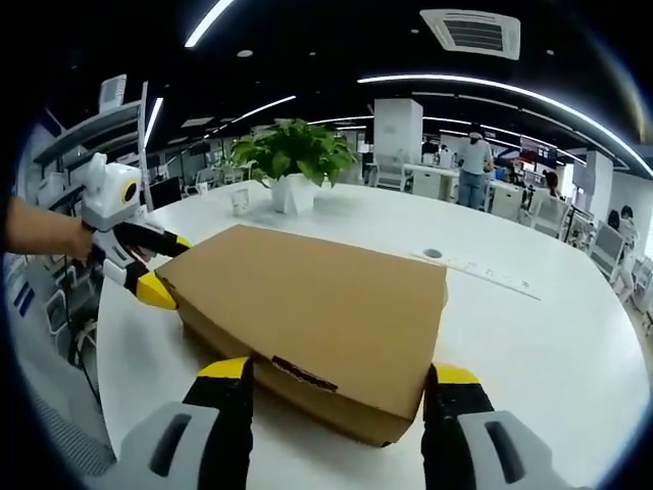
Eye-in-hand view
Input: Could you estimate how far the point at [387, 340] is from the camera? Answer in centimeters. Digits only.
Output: 11.1
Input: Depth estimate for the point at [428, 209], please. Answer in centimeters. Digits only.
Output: 72.3
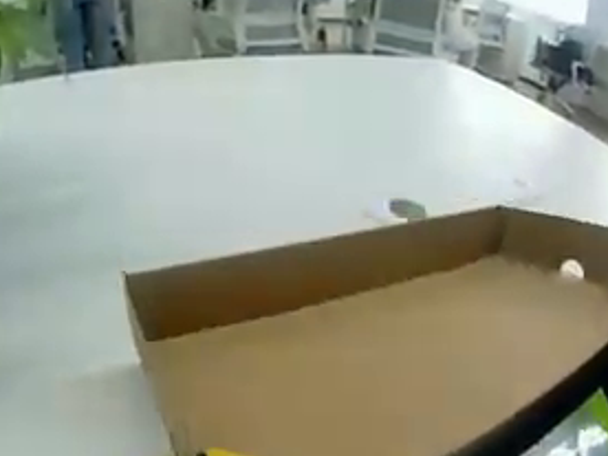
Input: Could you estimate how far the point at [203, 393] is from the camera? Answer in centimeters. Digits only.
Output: 19.6
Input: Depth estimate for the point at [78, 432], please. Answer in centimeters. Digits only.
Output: 21.2
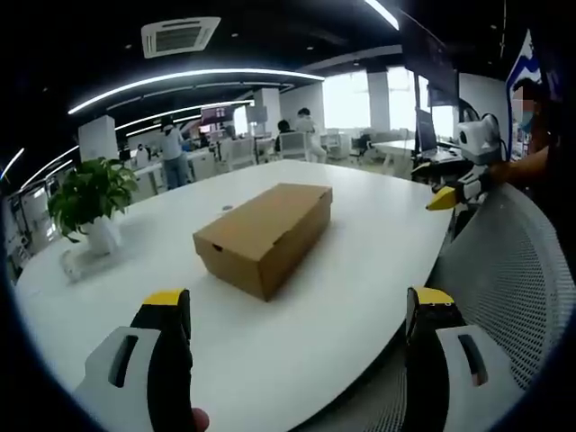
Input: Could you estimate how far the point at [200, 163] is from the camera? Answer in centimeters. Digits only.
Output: 291.4
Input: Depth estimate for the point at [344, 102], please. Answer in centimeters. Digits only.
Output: 486.1
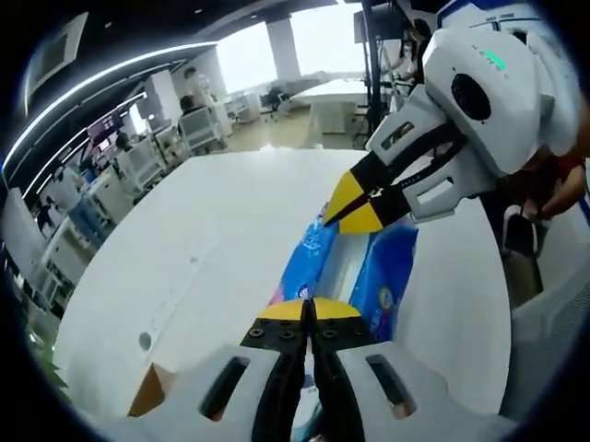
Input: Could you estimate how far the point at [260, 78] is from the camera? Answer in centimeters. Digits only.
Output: 397.0
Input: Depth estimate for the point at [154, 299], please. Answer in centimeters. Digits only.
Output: 28.4
